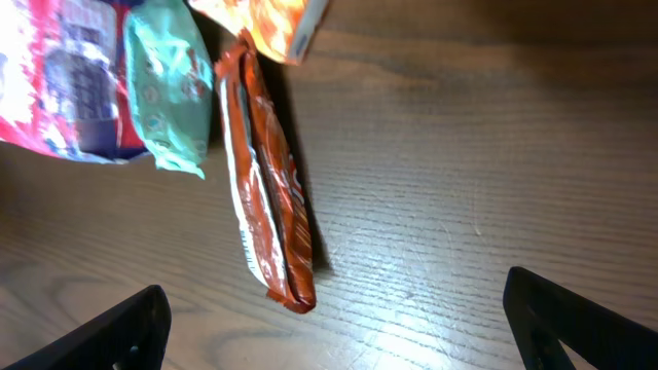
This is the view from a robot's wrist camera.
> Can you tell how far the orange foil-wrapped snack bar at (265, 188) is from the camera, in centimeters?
about 19.8 centimeters
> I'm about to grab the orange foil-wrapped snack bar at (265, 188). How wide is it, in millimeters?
about 41 millimeters
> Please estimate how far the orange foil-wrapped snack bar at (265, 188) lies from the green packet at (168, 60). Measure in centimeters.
about 9.7 centimeters
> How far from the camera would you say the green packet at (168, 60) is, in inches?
about 7.8 inches
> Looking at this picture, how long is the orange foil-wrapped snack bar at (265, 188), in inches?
about 6.5 inches
